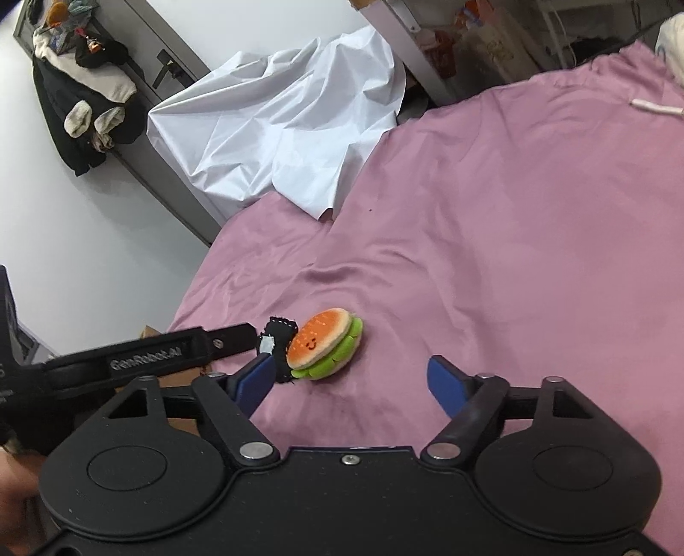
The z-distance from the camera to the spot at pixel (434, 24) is 566 millimetres.
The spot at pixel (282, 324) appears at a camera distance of 258 millimetres.
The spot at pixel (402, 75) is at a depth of 481 millimetres.
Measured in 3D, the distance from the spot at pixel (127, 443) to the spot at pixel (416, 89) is 666 millimetres.
